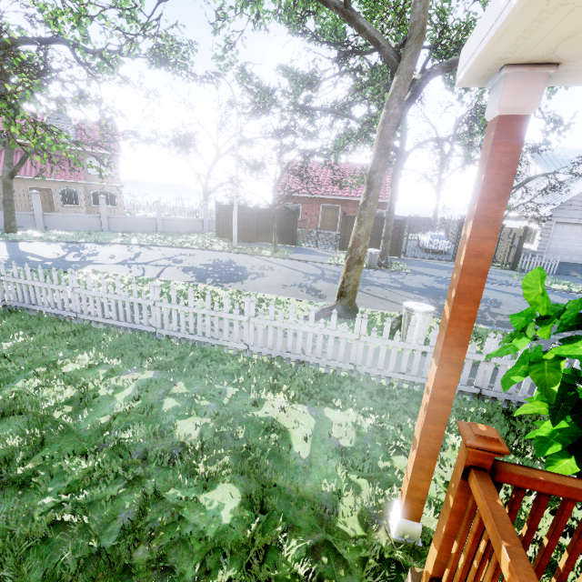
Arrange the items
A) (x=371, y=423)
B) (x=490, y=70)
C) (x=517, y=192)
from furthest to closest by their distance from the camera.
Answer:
1. (x=517, y=192)
2. (x=371, y=423)
3. (x=490, y=70)

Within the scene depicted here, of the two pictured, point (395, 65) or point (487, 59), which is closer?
point (487, 59)

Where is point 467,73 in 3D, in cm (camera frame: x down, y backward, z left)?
(-126, -169, -103)

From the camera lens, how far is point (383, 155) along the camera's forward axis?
274 inches

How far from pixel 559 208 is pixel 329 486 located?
23133mm

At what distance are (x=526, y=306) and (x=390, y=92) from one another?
917cm

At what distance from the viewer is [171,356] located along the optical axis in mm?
5348

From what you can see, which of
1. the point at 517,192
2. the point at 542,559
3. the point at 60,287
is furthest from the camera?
the point at 517,192

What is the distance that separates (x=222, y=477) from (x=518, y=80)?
3.94 meters

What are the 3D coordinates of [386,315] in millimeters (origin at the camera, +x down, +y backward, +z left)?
(713, -8609, -2838)

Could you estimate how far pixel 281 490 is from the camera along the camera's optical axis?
2947 millimetres

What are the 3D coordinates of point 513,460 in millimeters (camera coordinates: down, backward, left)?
(2060, -3535, -2701)

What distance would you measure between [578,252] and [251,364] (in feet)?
76.4

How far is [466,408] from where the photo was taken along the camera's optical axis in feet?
14.1

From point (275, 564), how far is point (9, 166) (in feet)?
74.3

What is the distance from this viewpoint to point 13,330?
5781 millimetres

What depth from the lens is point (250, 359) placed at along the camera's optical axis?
541cm

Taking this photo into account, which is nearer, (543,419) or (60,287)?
(543,419)

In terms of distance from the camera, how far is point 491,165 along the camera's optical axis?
1.73 meters

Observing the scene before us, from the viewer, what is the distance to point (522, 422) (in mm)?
4270

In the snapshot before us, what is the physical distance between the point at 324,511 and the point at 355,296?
5.76 metres

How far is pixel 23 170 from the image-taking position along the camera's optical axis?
24.2 meters

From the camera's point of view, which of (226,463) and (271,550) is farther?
(226,463)
